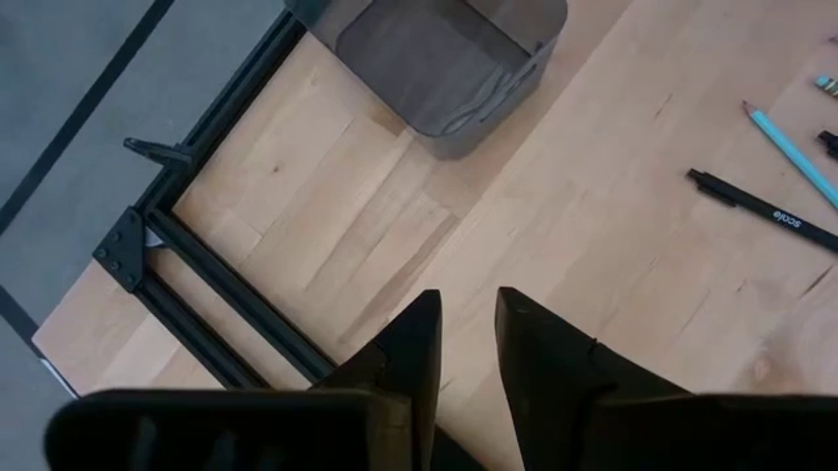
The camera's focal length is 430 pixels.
If the camera wanted to lean toward the black frame rail at pixel 149,217, which way would it lean, left or right?
Left
If a robot used the pencil at pixel 773,131's position as its estimate of where the black frame rail at pixel 149,217 is, which way would that estimate be off in the image, left or right?
Right
Trimming one side off the image so that the black pen at pixel 714,187 stays in, which side goes, the right or left?
Left
